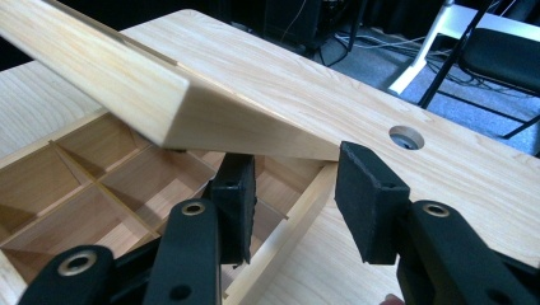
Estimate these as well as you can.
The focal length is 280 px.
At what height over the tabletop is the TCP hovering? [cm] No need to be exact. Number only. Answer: 17
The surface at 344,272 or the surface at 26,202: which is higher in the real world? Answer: surface at 26,202
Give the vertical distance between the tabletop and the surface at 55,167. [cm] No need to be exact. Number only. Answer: 5
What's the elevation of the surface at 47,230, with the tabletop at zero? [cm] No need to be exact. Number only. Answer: 6
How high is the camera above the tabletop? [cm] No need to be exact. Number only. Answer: 26
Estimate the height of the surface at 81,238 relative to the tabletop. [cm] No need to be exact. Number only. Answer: 2
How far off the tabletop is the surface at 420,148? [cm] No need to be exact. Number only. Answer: 0
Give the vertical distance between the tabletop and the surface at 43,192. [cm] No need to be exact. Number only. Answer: 3
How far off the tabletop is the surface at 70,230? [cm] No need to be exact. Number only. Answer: 4
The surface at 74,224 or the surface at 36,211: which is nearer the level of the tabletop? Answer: surface at 36,211
